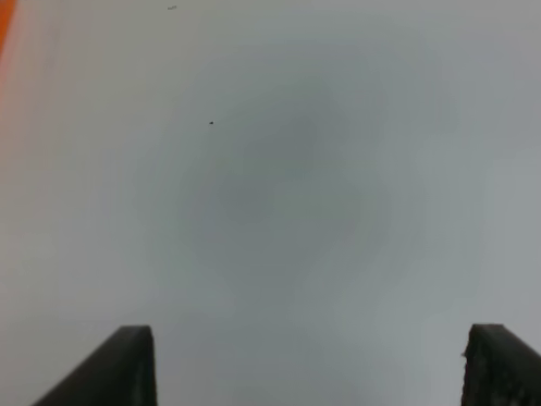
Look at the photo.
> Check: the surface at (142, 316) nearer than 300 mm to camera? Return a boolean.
False
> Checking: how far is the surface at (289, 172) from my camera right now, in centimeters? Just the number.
42.8
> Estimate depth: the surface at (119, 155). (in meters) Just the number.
0.448
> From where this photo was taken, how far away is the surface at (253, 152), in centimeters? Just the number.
43.9
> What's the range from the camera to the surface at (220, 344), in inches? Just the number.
14.7
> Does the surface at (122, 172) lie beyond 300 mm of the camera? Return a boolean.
True
